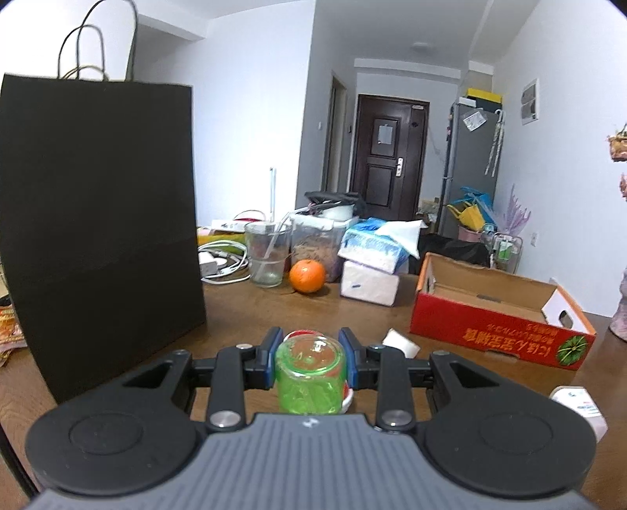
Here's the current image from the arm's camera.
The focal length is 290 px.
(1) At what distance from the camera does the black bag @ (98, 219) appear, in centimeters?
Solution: 22.6 cm.
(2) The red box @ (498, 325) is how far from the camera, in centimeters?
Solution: 35.1 cm.
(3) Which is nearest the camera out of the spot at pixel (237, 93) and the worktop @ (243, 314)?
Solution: The worktop @ (243, 314).
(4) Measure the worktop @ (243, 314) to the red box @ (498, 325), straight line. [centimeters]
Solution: 37.9 cm.
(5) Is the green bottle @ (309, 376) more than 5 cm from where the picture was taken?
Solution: Yes.
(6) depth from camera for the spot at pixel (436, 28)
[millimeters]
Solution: 2218 mm.
